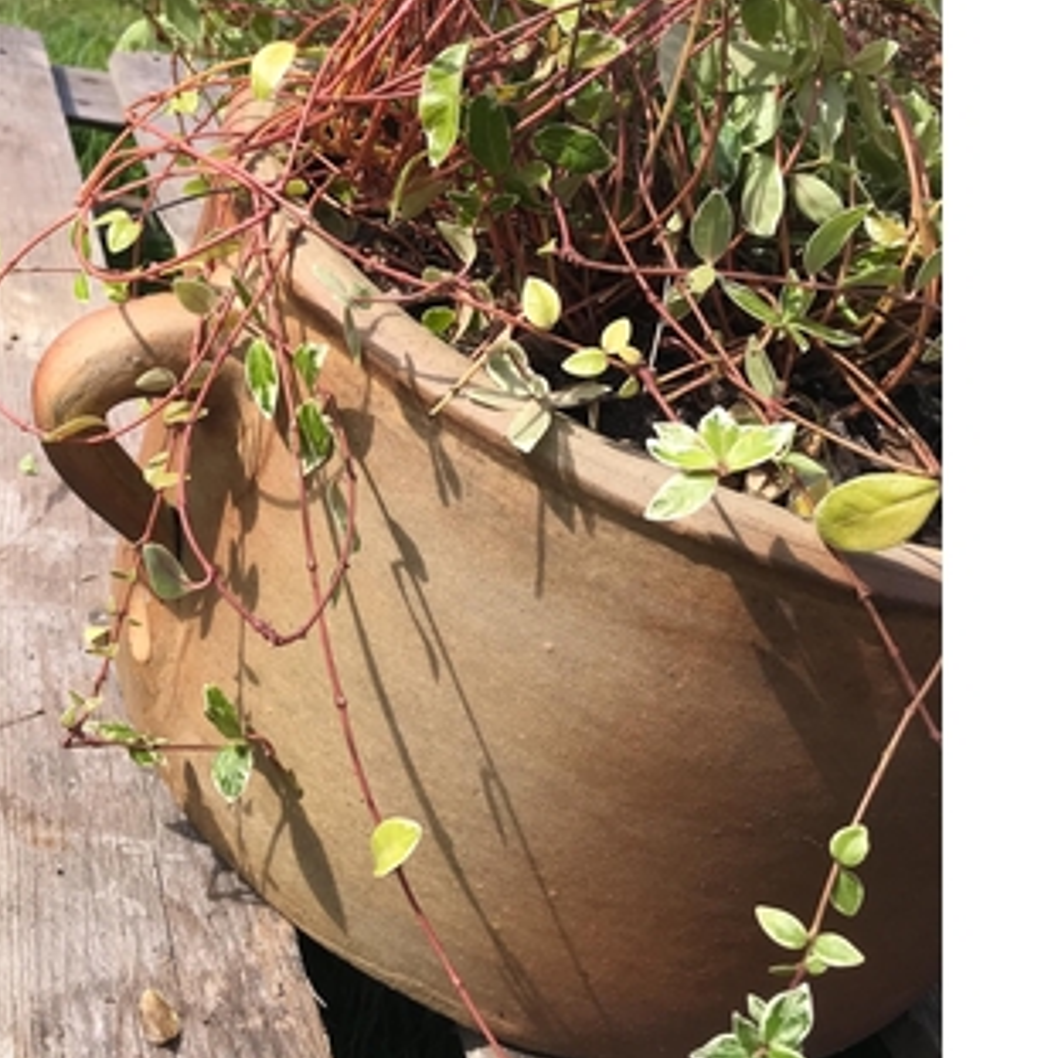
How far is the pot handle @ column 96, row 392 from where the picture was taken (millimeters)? 985 mm
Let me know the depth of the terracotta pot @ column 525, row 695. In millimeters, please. 925 mm
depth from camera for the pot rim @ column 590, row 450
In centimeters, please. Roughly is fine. 89 cm
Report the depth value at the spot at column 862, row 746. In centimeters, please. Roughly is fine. 91 cm
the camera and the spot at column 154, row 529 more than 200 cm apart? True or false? False
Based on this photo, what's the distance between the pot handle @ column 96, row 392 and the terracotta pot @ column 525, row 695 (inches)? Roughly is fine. 8 in
